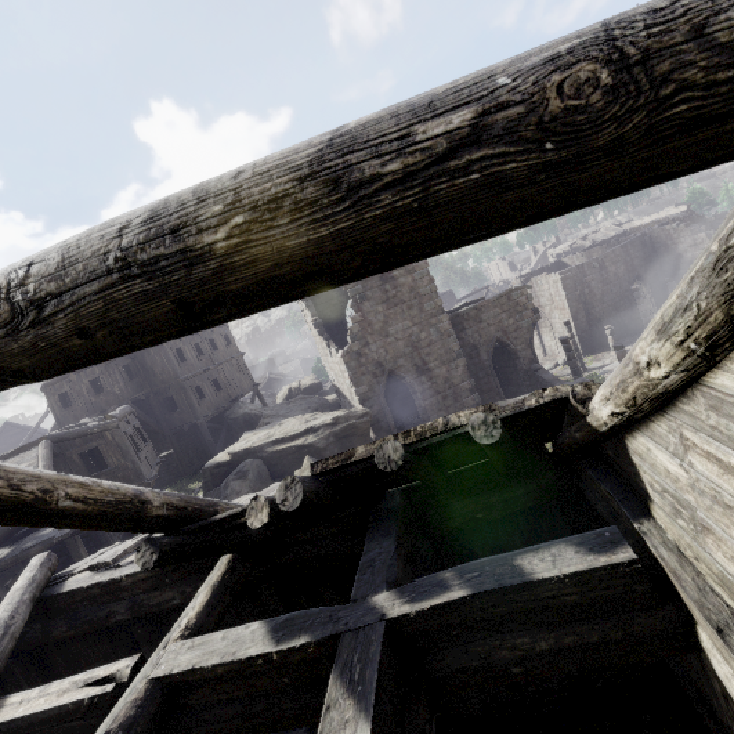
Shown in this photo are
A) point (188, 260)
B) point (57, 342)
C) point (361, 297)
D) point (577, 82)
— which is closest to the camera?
point (577, 82)

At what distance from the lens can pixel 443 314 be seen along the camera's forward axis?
74.9 feet

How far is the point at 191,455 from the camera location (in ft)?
95.2

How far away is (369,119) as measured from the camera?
1.19m

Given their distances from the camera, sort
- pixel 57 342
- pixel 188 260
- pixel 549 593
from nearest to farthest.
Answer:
pixel 188 260 → pixel 57 342 → pixel 549 593

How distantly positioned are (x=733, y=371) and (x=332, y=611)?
11.6 feet

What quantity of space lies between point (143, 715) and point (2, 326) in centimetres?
396

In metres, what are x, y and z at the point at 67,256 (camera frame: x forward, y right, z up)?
(1.43, -1.00, 0.37)

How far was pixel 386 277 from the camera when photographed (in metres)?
22.0

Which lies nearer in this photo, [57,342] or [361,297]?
[57,342]

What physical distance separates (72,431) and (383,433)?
43.3 ft

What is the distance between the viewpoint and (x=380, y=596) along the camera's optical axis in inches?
157

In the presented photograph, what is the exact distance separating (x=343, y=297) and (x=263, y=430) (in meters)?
9.71

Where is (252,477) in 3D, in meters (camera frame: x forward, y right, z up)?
(18.74, -4.82, -4.58)

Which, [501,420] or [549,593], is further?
[501,420]

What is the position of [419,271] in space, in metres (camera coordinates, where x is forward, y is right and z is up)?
(22.34, 2.66, 4.91)

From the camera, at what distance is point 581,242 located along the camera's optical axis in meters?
79.0

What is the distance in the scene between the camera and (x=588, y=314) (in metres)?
34.9

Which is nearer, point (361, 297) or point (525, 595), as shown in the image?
point (525, 595)

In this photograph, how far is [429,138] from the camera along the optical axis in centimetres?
110

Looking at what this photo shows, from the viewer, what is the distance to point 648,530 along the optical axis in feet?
11.4

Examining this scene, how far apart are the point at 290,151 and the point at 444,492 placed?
5.49m

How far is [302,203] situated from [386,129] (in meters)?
0.30
